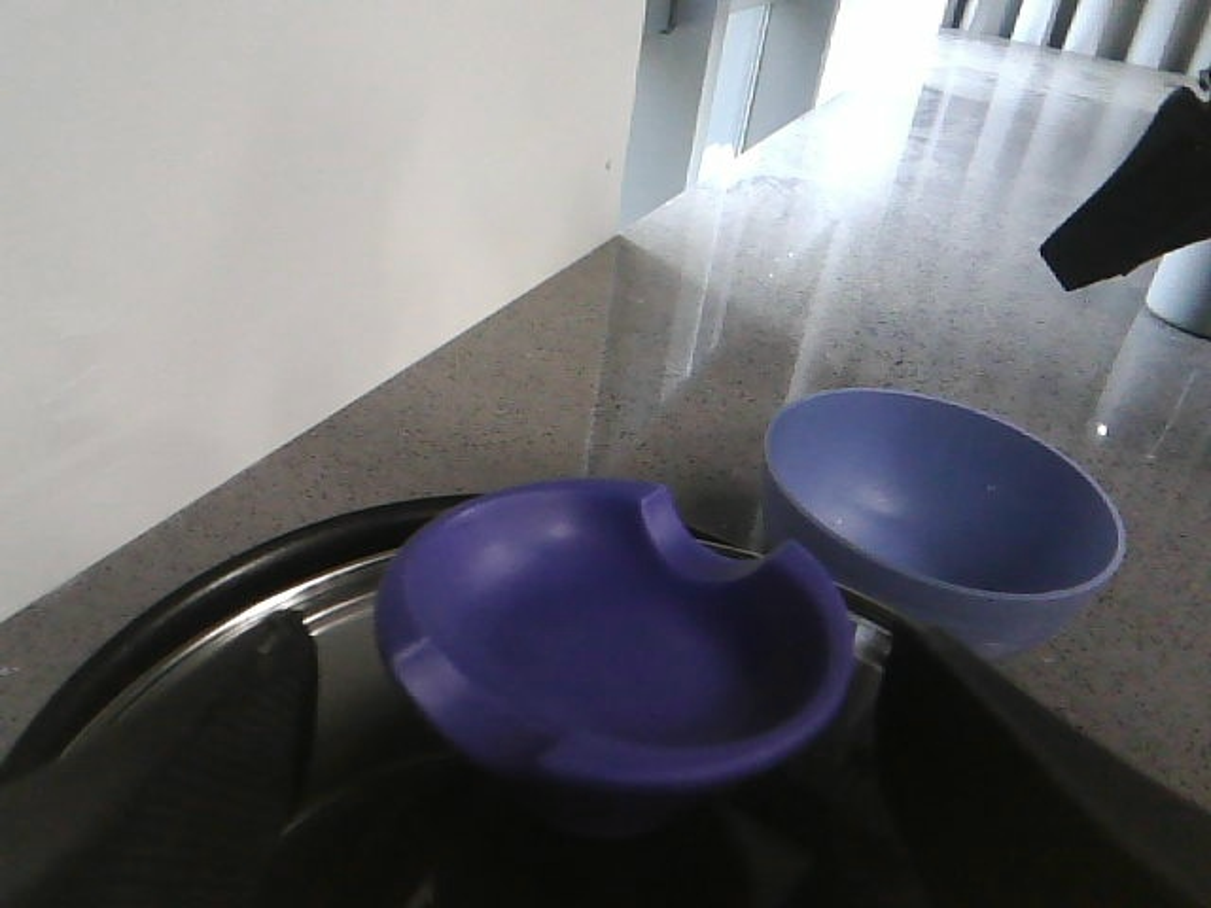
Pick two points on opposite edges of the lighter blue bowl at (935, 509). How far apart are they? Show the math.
Physical size ~ 15.0 cm
Edges: (769, 428), (1101, 589)
Apparent size = sqrt((1101 - 769)**2 + (589 - 428)**2) = 369 px
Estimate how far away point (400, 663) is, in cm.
11.5
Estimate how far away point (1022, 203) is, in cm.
99.3
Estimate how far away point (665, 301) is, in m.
0.671
